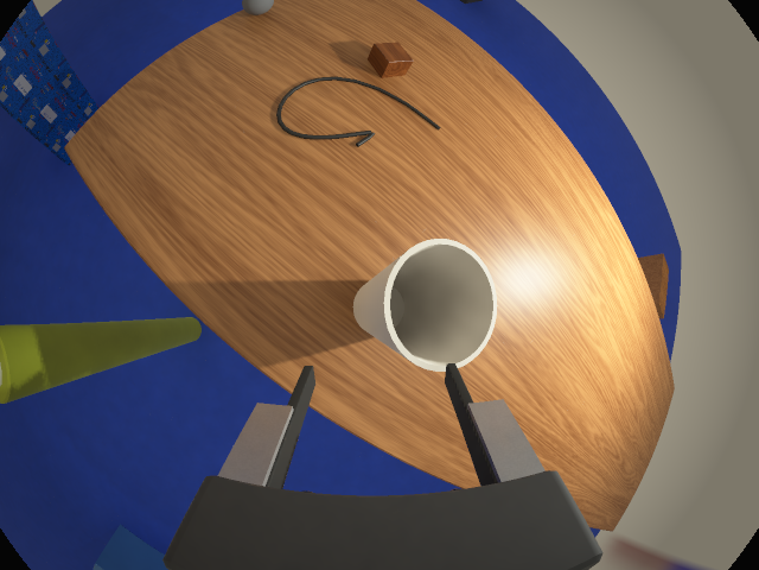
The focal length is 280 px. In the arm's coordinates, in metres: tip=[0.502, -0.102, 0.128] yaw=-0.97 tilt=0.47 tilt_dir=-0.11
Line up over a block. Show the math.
Block: pixel (389, 59)
Where the gripper would land: (340, 347)
Offset right in the image ≈ 0.042 m
Offset up in the image ≈ 0.298 m
Image right, in the arm's axes = (cos(yaw), sin(yaw)) = (cos(-0.97), sin(-0.97)) = (0.565, -0.825)
Image up, in the arm's axes = (-sin(yaw), cos(yaw)) = (0.825, 0.565)
Move = offset right * image right + offset up * image up = 0.042 * (0.565, -0.825) + 0.298 * (0.825, 0.565) = (0.270, 0.134) m
Target = tip + move = (0.502, -0.102) + (0.270, 0.134) = (0.772, 0.032) m
Length of the move = sqrt(0.270^2 + 0.134^2) = 0.301 m
Lined up before moving (within 0.02 m)? 0.301 >= 0.02, so no
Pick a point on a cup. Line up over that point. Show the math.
Cup: pixel (431, 304)
Where the gripper would land: (340, 347)
Offset right in the image ≈ 0.060 m
Offset up in the image ≈ 0.034 m
Image right, in the arm's axes = (cos(yaw), sin(yaw)) = (cos(-0.97), sin(-0.97)) = (0.565, -0.825)
Image up, in the arm's axes = (-sin(yaw), cos(yaw)) = (0.825, 0.565)
Move = offset right * image right + offset up * image up = 0.060 * (0.565, -0.825) + 0.034 * (0.825, 0.565) = (0.062, -0.030) m
Target = tip + move = (0.502, -0.102) + (0.062, -0.030) = (0.564, -0.132) m
Length of the move = sqrt(0.062^2 + (-0.030)^2) = 0.069 m
Lined up before moving (within 0.02 m)? 0.069 >= 0.02, so no
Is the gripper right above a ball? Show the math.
Ball: pixel (256, 6)
Where the gripper would land: (340, 347)
Offset right in the image ≈ -0.127 m
Offset up in the image ≈ 0.395 m
Image right, in the arm's axes = (cos(yaw), sin(yaw)) = (cos(-0.97), sin(-0.97)) = (0.565, -0.825)
Image up, in the arm's axes = (-sin(yaw), cos(yaw)) = (0.825, 0.565)
Move = offset right * image right + offset up * image up = -0.127 * (0.565, -0.825) + 0.395 * (0.825, 0.565) = (0.254, 0.328) m
Target = tip + move = (0.502, -0.102) + (0.254, 0.328) = (0.756, 0.226) m
Length of the move = sqrt(0.254^2 + 0.328^2) = 0.415 m
Lined up (within 0.02 m)? 0.415 >= 0.02, so no
